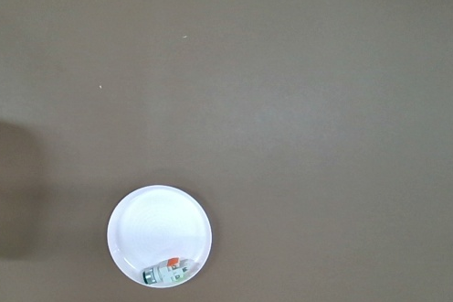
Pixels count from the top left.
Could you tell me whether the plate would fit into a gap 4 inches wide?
no
